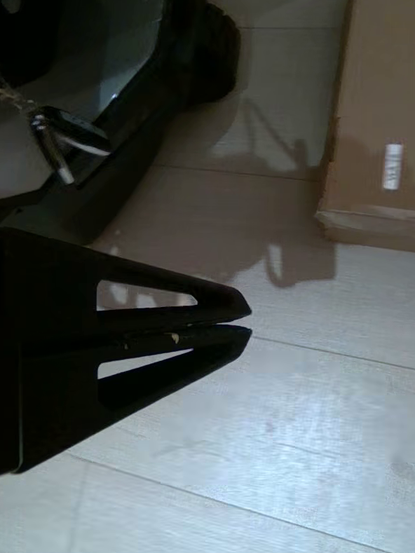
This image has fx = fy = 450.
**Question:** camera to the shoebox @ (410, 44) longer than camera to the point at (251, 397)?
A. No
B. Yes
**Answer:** A

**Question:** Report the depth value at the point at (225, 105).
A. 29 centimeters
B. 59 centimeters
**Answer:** B

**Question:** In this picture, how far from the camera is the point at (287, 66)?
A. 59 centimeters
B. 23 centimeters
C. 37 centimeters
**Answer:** A

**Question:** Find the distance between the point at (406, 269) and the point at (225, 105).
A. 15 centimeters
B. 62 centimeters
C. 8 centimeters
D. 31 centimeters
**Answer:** D

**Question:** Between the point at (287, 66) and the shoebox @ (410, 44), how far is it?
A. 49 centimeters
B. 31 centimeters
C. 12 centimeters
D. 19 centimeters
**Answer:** D

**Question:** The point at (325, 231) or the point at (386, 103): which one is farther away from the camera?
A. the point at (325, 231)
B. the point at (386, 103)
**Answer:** A

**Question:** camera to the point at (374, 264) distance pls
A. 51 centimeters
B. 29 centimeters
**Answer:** A

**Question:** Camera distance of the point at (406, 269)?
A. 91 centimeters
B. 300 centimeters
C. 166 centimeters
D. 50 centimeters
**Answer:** D

